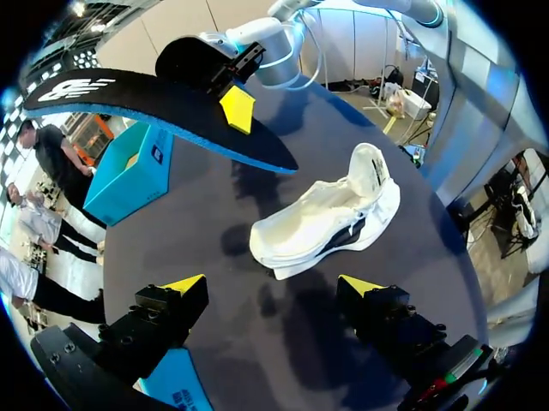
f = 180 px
Along the viewing direction, how far away is the insole at 154,107?
A. 3.1 centimetres B. 15.1 centimetres C. 6.9 centimetres D. 33.1 centimetres
Answer:
C
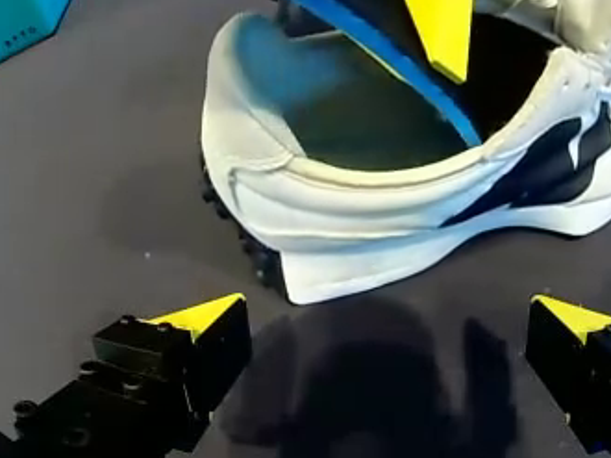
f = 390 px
Along the viewing direction, how far away is point 280,353?
A. 18.4 centimetres B. 26.3 centimetres
Answer:
A
